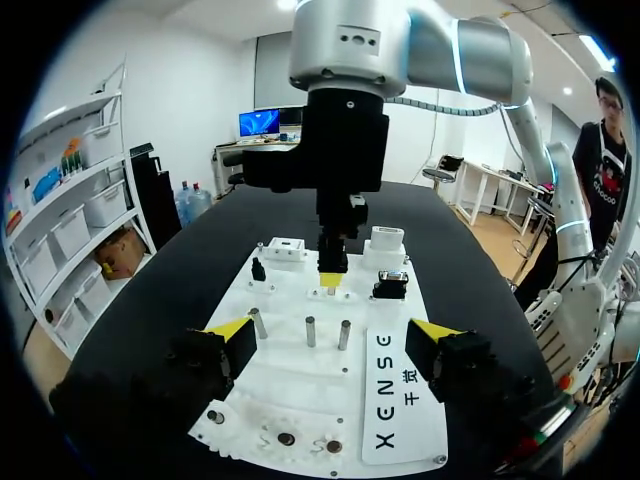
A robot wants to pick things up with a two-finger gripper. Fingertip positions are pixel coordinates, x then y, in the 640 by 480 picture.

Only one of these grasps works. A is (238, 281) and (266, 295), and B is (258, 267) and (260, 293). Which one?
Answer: B

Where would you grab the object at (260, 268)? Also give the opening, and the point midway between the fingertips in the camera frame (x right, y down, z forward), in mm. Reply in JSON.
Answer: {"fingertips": [[249, 279], [272, 279]], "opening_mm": 31, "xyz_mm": [-87, 44, 253]}

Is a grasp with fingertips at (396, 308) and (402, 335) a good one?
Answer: No

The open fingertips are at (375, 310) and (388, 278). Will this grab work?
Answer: Yes

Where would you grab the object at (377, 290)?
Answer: [[376, 277], [404, 312]]

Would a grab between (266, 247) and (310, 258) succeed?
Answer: Yes

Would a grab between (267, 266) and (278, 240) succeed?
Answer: Yes

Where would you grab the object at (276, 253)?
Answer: [[261, 251], [311, 253]]

